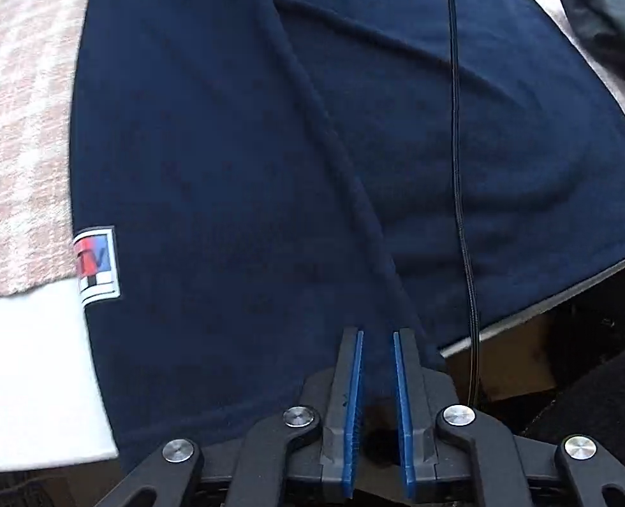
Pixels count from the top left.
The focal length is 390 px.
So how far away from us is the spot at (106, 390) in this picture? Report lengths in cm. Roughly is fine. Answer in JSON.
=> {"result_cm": 13}
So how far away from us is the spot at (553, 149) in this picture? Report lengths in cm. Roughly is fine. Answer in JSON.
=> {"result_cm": 21}
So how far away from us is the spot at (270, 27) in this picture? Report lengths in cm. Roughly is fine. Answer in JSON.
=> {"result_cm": 20}
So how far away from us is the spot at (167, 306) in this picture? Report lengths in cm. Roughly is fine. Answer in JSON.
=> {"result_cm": 15}
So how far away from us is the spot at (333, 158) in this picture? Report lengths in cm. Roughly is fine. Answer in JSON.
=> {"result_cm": 18}
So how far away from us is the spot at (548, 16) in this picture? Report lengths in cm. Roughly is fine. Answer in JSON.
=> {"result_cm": 27}
